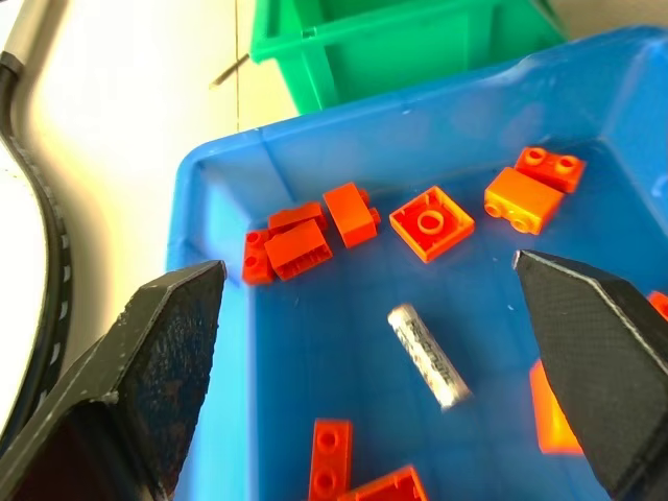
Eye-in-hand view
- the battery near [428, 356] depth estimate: 0.177 m
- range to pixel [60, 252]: 0.259 m
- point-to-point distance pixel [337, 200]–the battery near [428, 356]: 0.092 m
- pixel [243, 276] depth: 0.213 m
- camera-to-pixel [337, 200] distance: 0.219 m
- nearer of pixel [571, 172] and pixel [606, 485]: Pixel [606, 485]
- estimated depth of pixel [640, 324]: 0.062 m
